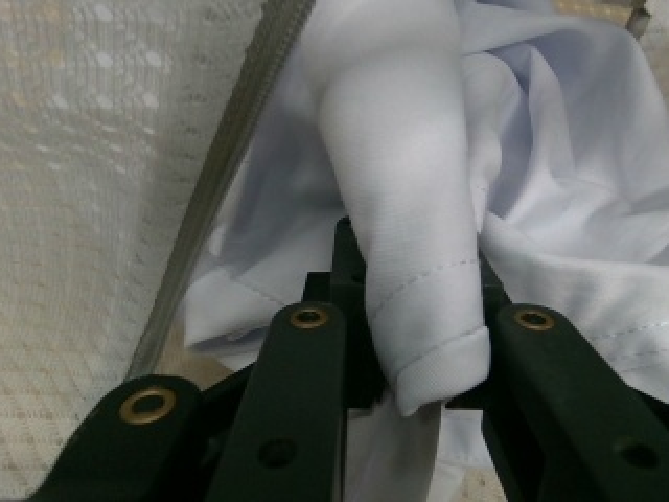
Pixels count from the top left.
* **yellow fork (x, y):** not found
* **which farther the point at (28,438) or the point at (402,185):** point at (28,438)
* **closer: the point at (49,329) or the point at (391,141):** point at (391,141)
